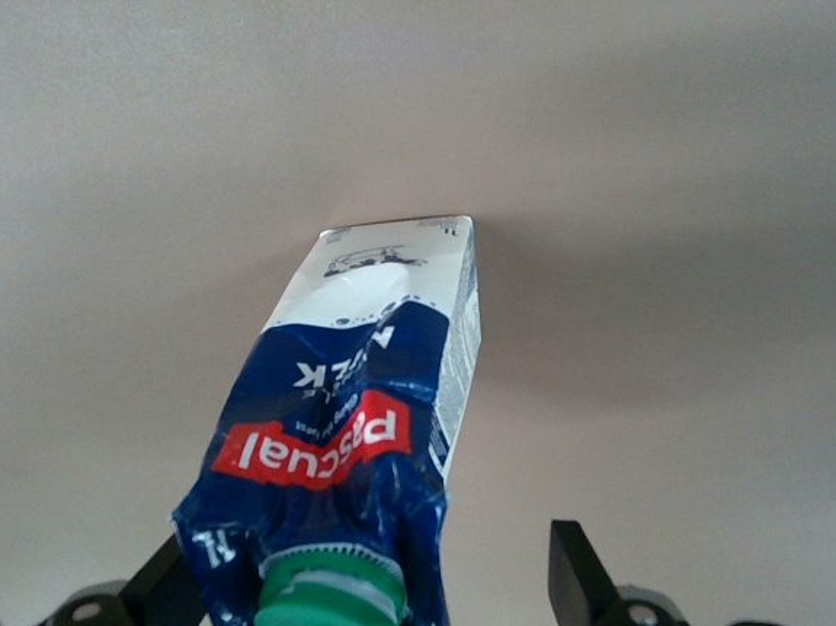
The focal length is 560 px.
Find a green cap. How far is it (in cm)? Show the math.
Pixel: (333, 606)
Opposite edges: (260, 610), (404, 610)
Apparent size = 404 - 260 = 144 px
Actual size: about 2.8 cm
Depth = focal length * actual size / apparent size = 560 * 2.8 / 144 = 10.9 cm
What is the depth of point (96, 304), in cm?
31.2
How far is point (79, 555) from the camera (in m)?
0.419
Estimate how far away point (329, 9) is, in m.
0.231
